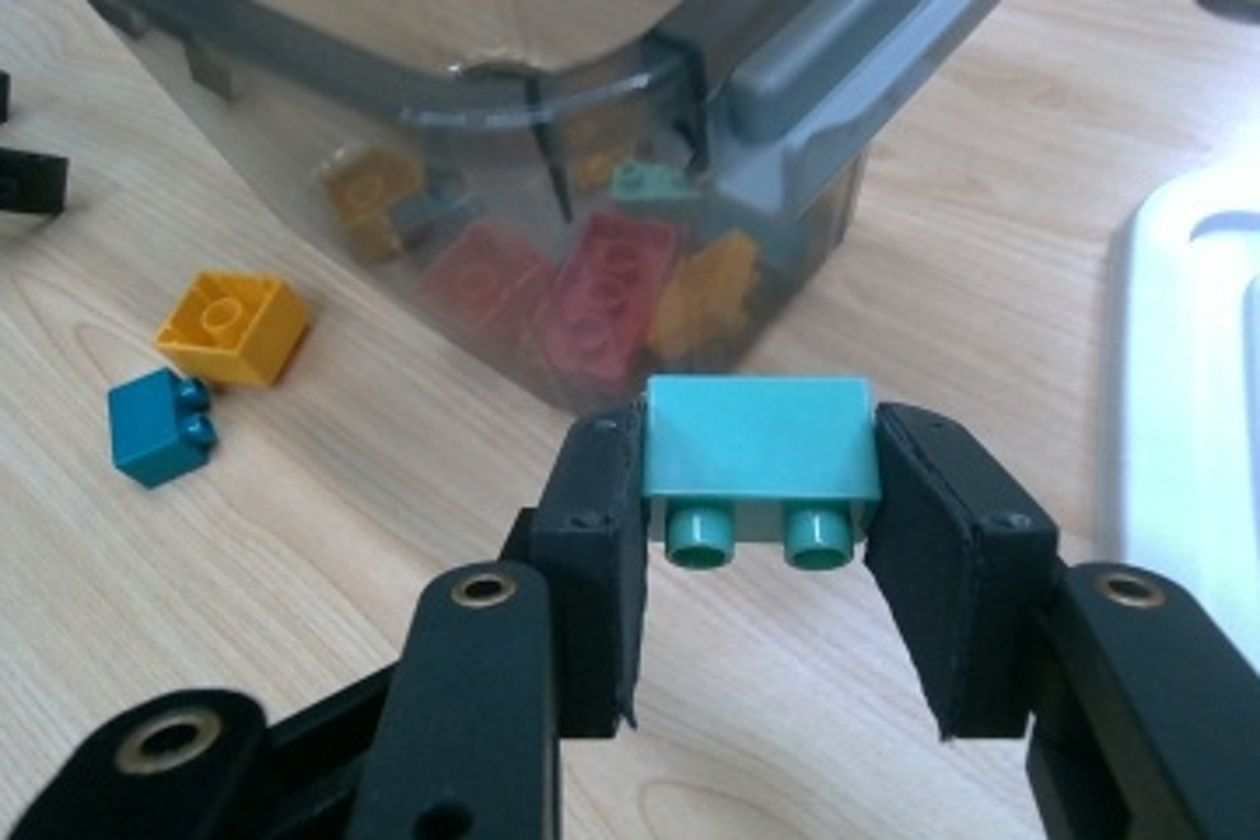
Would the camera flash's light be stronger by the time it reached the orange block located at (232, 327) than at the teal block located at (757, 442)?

no

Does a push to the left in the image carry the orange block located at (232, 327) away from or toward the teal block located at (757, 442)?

away from

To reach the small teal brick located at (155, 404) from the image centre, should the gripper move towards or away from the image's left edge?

towards

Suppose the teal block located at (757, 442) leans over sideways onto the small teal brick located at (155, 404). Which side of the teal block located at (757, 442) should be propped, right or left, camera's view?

left

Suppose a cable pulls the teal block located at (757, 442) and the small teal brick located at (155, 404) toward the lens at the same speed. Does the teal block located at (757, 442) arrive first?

yes

